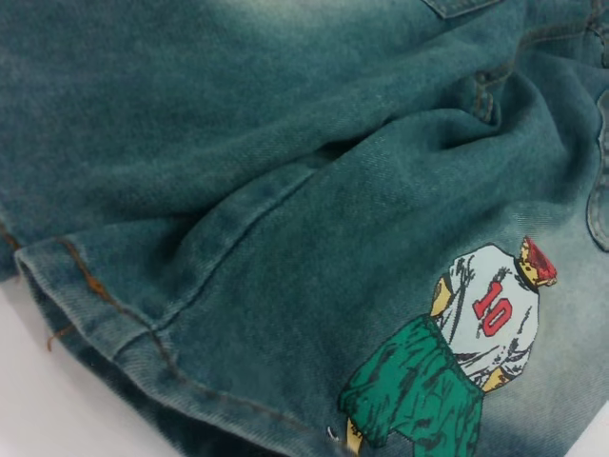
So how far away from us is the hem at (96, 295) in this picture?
18.7 cm
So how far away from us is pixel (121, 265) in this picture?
19.6 cm
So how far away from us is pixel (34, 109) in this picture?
20.9 cm
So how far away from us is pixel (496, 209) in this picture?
27.4 cm
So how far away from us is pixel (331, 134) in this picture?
23.7 cm
